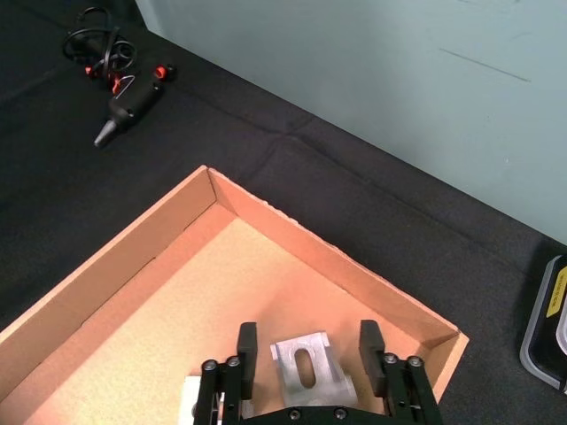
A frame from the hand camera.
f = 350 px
Q: Please report the distance between the lens and the spot at pixel (403,221).
A: 27cm
Q: How distant is the spot at pixel (404,400) from the spot at pixel (234,288)?
A: 14cm
Q: From the camera's point of view, which is nearer: the spot at pixel (234,288) or the spot at pixel (481,119)?
A: The spot at pixel (234,288)
Q: What's the camera's distance to the spot at pixel (412,101)?
A: 57cm
Q: does the spot at pixel (191,318) exceed 14cm in distance from the camera
Yes or no?
A: Yes
Q: Give an estimate of the distance between the spot at pixel (224,368) and the spot at pixel (412,101).
A: 55cm
